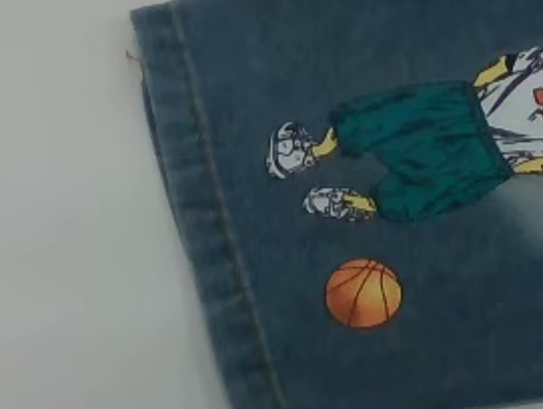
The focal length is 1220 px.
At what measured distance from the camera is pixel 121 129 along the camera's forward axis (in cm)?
48.7

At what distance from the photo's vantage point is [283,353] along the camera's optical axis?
16.72 inches

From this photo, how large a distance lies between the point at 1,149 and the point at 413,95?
161 millimetres

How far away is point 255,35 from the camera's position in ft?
1.66

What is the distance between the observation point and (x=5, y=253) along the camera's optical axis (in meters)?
0.46

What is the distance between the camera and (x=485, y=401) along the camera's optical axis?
410 millimetres

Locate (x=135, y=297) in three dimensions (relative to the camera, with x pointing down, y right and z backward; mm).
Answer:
(34, -49, -443)

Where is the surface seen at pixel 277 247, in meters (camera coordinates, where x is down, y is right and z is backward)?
(0.016, 0.002, -0.449)

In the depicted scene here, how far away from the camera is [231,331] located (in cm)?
43.1

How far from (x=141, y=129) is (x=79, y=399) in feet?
0.39

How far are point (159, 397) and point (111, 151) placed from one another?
0.357 ft

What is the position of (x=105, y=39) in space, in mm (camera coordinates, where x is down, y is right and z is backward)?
(-67, -67, -514)

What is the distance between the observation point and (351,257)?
1.458 feet

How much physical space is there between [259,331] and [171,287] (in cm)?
3.8

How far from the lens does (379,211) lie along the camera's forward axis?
45.5 centimetres

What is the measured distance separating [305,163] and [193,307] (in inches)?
2.87

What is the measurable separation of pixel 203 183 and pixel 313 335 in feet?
0.26

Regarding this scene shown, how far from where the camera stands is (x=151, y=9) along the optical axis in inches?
20.44
